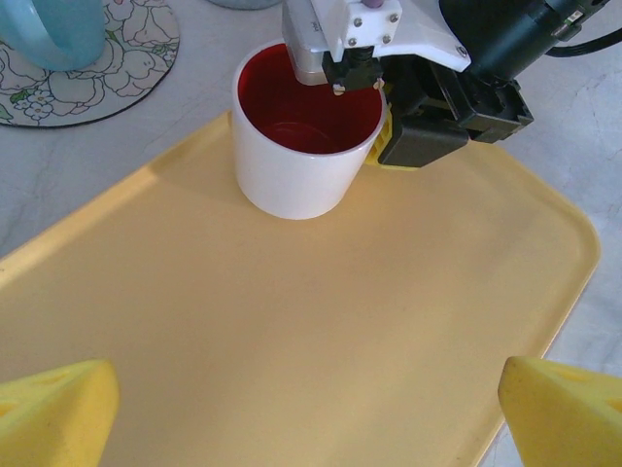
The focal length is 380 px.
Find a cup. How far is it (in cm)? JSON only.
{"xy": [292, 175], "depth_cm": 21.2}
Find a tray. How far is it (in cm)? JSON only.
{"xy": [292, 341], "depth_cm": 23.3}
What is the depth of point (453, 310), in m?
0.256
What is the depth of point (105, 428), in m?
0.088
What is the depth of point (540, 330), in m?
0.258
